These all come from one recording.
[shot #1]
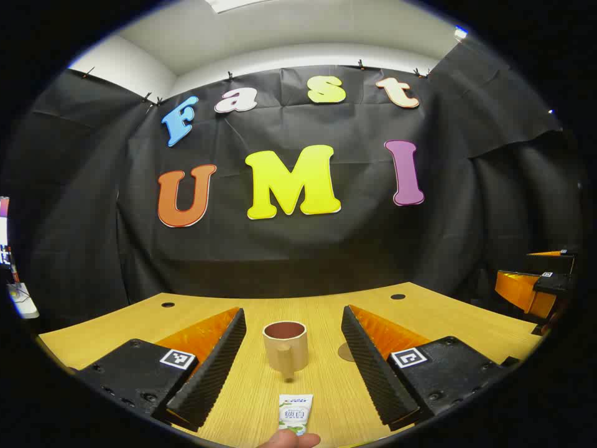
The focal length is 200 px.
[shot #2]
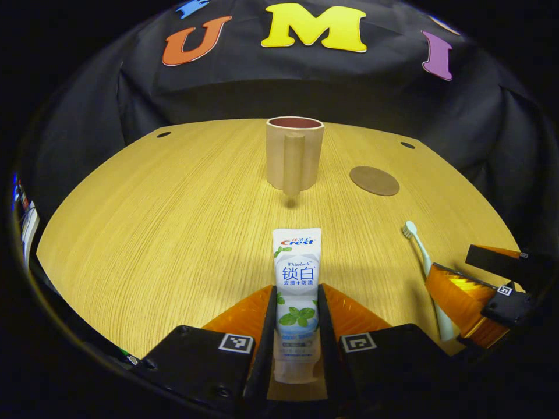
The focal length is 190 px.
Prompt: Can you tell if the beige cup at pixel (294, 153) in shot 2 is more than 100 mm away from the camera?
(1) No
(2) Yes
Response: 2

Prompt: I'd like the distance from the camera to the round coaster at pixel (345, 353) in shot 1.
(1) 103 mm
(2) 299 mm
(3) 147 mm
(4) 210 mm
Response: 2

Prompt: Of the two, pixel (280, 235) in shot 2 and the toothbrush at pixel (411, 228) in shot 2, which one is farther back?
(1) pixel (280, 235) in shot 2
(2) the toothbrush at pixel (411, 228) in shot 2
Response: 2

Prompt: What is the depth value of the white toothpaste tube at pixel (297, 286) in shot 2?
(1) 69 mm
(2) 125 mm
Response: 2

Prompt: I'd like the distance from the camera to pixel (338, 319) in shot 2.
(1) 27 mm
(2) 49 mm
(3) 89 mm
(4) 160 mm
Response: 3

